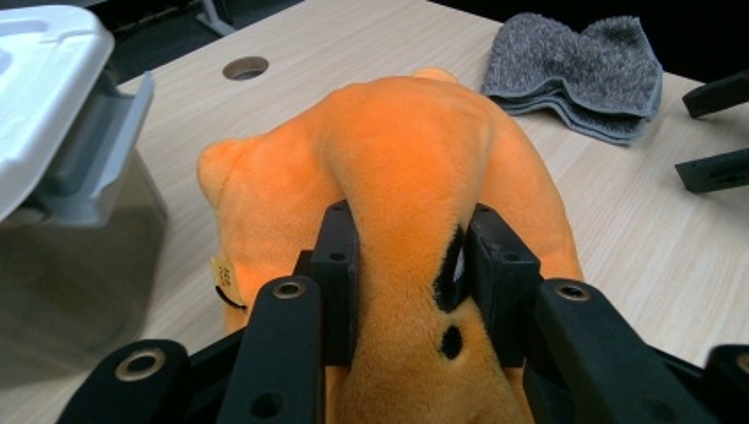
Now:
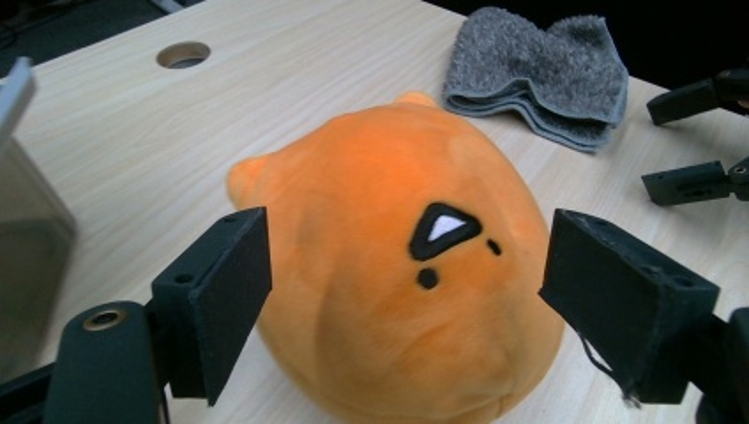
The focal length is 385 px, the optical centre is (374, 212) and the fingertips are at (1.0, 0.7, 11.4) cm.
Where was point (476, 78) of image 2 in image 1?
[512, 79]
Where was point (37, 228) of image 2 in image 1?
[140, 214]
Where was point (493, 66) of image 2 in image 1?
[529, 67]
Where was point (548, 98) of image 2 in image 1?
[582, 95]
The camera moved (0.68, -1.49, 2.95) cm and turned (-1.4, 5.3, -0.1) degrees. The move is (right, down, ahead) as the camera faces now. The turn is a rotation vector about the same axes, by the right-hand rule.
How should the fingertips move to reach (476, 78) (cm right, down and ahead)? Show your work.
In image 1: (512, 79)
Lens distortion: small
Corrected for the turn = (512, 79) rotated by (1.4, -5.3, 0.1) degrees = (474, 73)
Parallax in y = 73 - 78 = -5 px, too small to triangulate
Estimated depth ≈ 31.3 cm
Right of the camera = (x - centre x) * depth / focal length = (476 - 374) * 31.3 / 385 = 8.3 cm
Down from the camera = (y - centre y) * depth / focal length = (78 - 212) * 31.3 / 385 = -10.9 cm
From the fingertips = (right, down, depth) - fingertips = (8.3, -10.9, 31.3) - (1.0, 0.7, 11.4) = (7.3, -11.6, 19.9) cm
Would closing now pinch that exact spot? no
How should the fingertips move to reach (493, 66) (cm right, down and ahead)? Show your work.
In image 1: (529, 67)
Lens distortion: small
Corrected for the turn = (529, 67) rotated by (1.4, -5.3, 0.1) degrees = (490, 61)
Parallax in y = 61 - 66 = -5 px, too small to triangulate
Estimated depth ≈ 32.0 cm
Right of the camera = (x - centre x) * depth / focal length = (493 - 374) * 32.0 / 385 = 9.9 cm
Down from the camera = (y - centre y) * depth / focal length = (66 - 212) * 32.0 / 385 = -12.1 cm
From the fingertips = (right, down, depth) - fingertips = (9.9, -12.1, 32.0) - (1.0, 0.7, 11.4) = (8.9, -12.8, 20.6) cm
Would closing now pinch that exact spot? no
